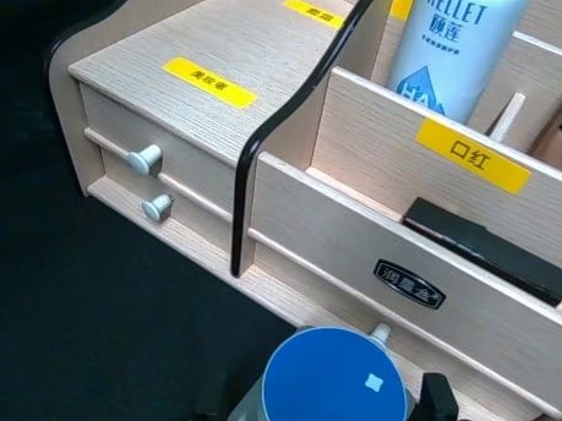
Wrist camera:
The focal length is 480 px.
From the viewpoint of this photo, the round blue lid at pixel <332, 399> is 169 millimetres away.
The estimated depth of point <48, 91> from the camera is 236 millimetres.
From the round blue lid at pixel <332, 399> to point <105, 229> it is 168 millimetres.
The distance of point <236, 118> from point <378, 272> is about 96 millimetres.
From the viewpoint of this photo, point <236, 118> is 226 millimetres away.
Given point <146, 299> and point <378, 272>, the farther one from the lens is point <146, 299>.
